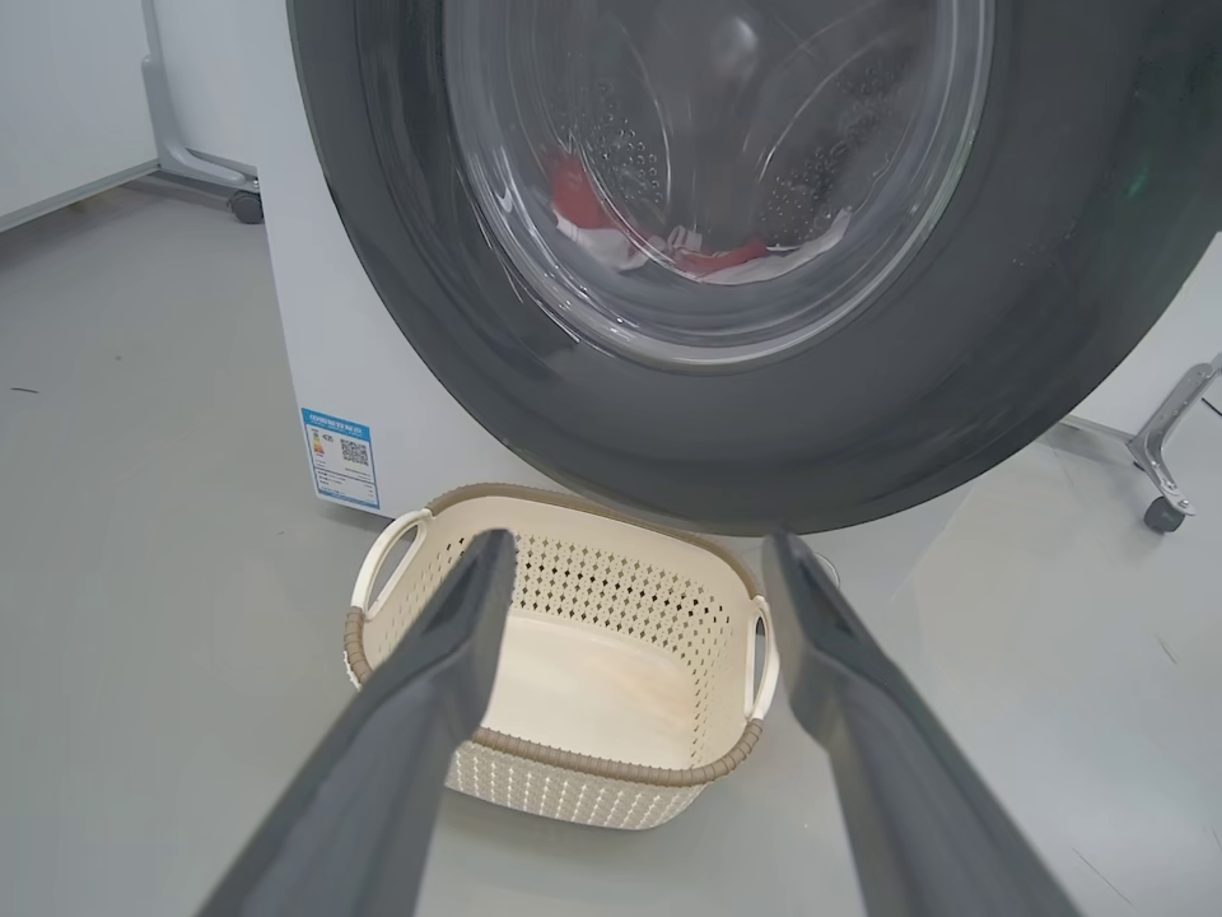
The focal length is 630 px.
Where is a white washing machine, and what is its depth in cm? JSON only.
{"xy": [345, 317], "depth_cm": 50.9}
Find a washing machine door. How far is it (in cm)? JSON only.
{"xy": [1045, 317], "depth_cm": 26.5}
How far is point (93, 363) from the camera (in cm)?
79.1
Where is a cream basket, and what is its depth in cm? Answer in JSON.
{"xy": [546, 766], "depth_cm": 38.4}
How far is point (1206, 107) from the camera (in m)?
0.202
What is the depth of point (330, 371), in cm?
54.8
